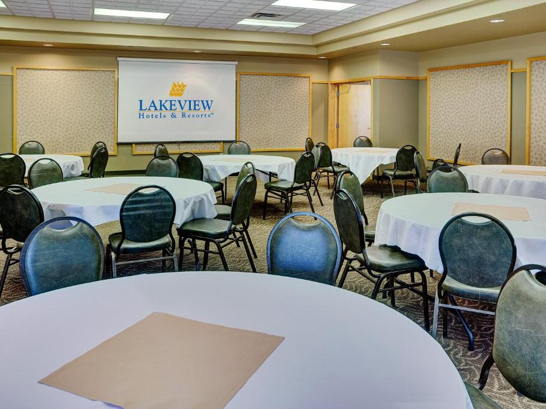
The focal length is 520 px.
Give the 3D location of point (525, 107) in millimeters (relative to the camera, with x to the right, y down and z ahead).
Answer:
(4261, -1633, 8805)

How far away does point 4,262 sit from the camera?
17.6ft

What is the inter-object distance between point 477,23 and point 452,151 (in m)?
3.27

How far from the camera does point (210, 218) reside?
4858mm

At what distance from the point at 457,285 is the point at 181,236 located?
8.18 ft

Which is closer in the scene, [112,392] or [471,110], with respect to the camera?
[112,392]

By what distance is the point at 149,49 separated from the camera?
10.7 m

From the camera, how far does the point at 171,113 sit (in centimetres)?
1156

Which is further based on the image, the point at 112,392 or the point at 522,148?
the point at 522,148

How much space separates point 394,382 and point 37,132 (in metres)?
10.7

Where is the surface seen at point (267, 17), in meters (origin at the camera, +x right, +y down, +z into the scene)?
(-0.09, -3.25, 9.12)

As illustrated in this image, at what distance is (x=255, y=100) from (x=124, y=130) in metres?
3.06

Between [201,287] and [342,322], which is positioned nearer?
[342,322]

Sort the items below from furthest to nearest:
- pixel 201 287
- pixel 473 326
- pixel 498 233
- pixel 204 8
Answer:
pixel 204 8
pixel 473 326
pixel 498 233
pixel 201 287

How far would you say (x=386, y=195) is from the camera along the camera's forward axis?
31.3 ft

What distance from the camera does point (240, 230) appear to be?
4863 mm

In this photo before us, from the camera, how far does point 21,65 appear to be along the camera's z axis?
1044 centimetres

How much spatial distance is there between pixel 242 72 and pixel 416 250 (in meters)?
9.30

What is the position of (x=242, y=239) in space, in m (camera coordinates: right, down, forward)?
(-0.28, 0.32, 4.89)

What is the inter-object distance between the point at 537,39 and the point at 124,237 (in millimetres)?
7545

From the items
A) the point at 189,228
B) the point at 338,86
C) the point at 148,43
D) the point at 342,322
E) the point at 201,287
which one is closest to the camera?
the point at 342,322

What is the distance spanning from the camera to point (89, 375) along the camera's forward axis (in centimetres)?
144

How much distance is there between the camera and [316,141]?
42.4 ft
